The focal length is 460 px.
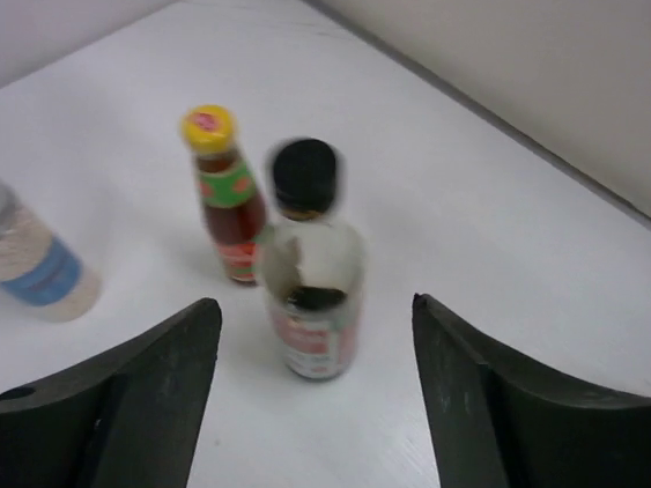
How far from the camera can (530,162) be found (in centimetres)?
50.1

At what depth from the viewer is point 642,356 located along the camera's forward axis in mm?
391

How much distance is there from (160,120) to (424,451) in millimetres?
453

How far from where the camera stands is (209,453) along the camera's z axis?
14.11 inches

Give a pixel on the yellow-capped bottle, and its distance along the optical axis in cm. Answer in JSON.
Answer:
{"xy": [223, 192], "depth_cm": 31.6}

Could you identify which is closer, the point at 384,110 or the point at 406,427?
the point at 406,427

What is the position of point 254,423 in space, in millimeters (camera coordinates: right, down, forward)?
(-57, 146, 369)

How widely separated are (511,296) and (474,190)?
0.124 m

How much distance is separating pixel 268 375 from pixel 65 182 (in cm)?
31.5

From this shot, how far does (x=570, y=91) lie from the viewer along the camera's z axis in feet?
1.528

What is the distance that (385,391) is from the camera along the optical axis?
1.247 feet

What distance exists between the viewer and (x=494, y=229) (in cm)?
45.9

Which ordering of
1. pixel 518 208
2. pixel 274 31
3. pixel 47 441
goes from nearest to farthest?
pixel 47 441 < pixel 518 208 < pixel 274 31

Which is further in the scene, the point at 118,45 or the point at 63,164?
the point at 118,45

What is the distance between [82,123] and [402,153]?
0.379 metres

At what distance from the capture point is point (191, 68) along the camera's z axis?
0.588 m

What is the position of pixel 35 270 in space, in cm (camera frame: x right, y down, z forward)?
(-22.0, 2.0, 34.6)

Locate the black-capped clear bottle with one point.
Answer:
(309, 272)

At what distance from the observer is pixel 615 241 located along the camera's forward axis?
450 mm
